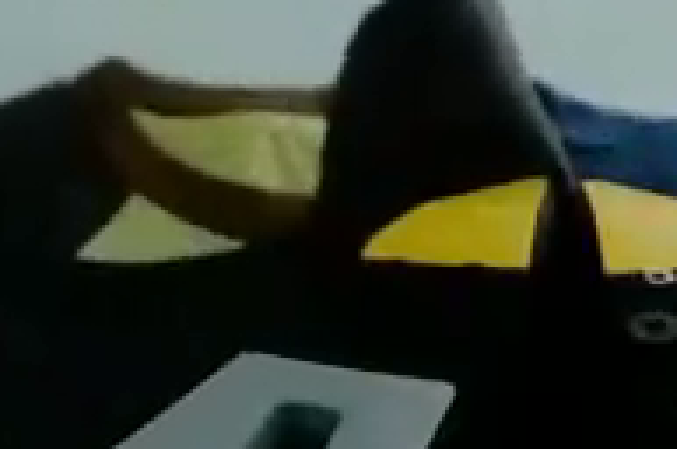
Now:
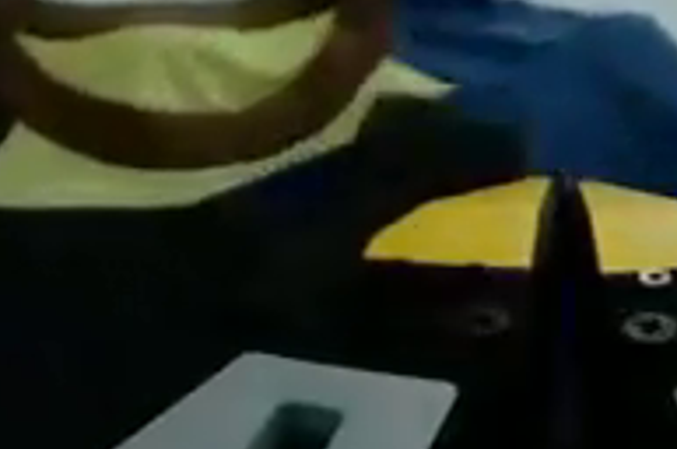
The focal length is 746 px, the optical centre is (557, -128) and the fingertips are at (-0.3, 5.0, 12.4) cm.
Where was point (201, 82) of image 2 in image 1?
[300, 165]
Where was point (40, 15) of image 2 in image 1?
[153, 94]
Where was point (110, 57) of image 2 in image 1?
[220, 138]
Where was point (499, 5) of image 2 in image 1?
[563, 106]
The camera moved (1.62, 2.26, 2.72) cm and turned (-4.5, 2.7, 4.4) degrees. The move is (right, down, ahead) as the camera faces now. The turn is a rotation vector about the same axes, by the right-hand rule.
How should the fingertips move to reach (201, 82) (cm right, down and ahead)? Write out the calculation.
In image 1: (300, 165)
Lens distortion: too large to triangulate
Depth ≈ 18.6 cm
Right of the camera ≈ -10.0 cm
Down from the camera ≈ 5.9 cm
From the fingertips = (right, down, depth) - fingertips = (-10.0, 5.9, 18.6) - (-0.3, 5.0, 12.4) = (-9.7, 0.9, 6.2) cm
Would the fingertips close on that exact spot? no
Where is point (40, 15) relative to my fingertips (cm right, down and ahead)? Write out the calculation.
In image 1: (153, 94)
Lens distortion: too large to triangulate
Depth ≈ 17.8 cm
Right of the camera ≈ -15.2 cm
Down from the camera ≈ 4.2 cm
From the fingertips = (right, down, depth) - fingertips = (-15.2, 4.2, 17.8) - (-0.3, 5.0, 12.4) = (-14.9, -0.8, 5.4) cm
Would the fingertips close on that exact spot? no
